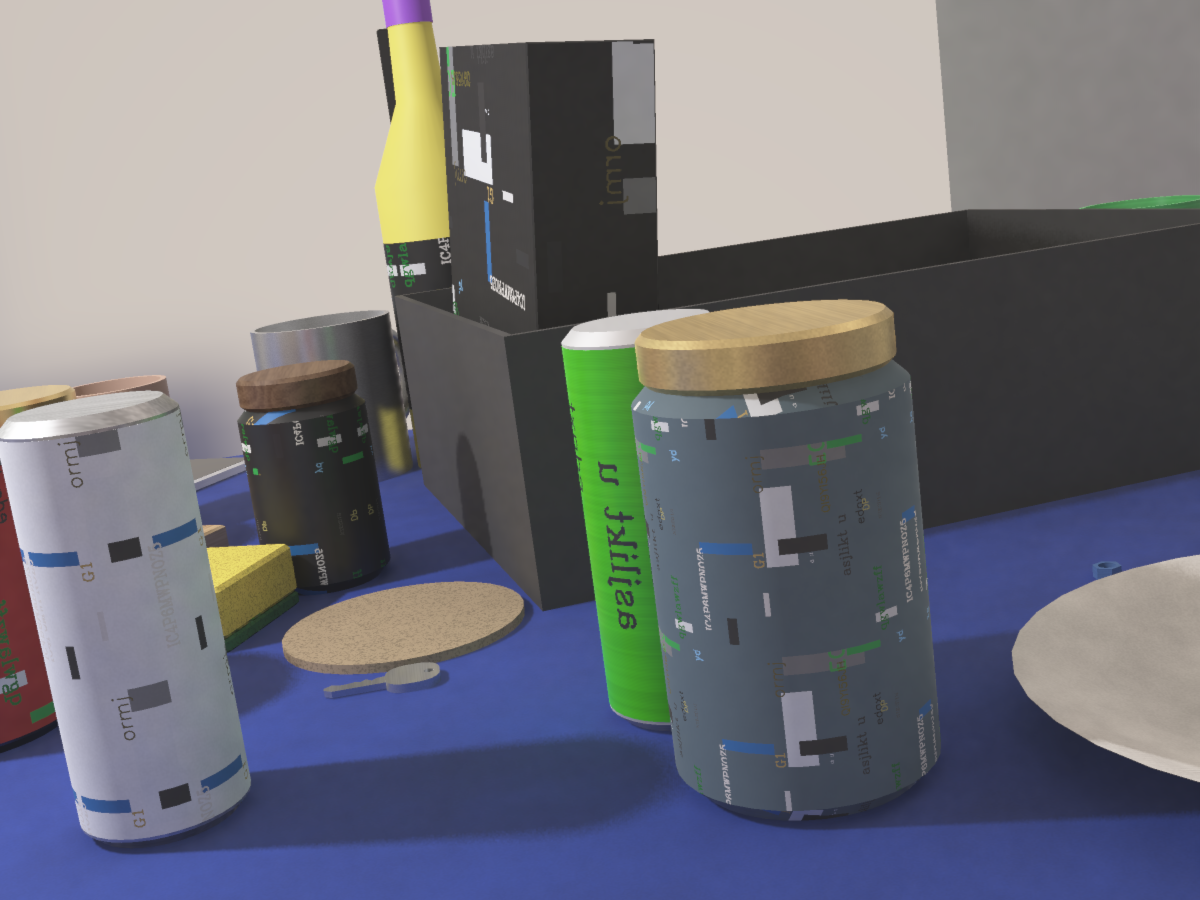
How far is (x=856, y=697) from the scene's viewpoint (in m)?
0.384

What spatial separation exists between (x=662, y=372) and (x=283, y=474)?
327 millimetres

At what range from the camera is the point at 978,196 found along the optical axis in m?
5.616

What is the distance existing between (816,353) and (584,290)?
307mm

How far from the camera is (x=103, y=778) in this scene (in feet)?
1.397

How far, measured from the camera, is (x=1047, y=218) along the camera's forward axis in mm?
882

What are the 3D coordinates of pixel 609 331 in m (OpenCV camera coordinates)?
(0.003, -0.037, 0.444)

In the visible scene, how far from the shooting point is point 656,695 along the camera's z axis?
463 millimetres

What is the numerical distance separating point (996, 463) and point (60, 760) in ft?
1.391

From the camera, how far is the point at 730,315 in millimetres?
419

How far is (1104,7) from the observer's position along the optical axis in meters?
4.659

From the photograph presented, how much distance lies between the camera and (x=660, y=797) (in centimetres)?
42.2

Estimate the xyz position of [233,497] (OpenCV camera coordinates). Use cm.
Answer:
(-24.1, 3.1, 93.2)

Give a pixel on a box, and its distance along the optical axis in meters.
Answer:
(551, 181), 0.646 meters

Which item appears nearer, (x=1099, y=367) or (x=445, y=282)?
(x=1099, y=367)

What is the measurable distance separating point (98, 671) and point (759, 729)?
0.636 feet

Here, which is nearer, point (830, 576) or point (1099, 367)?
point (830, 576)

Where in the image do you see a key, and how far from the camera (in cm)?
[393, 681], 53.9 cm
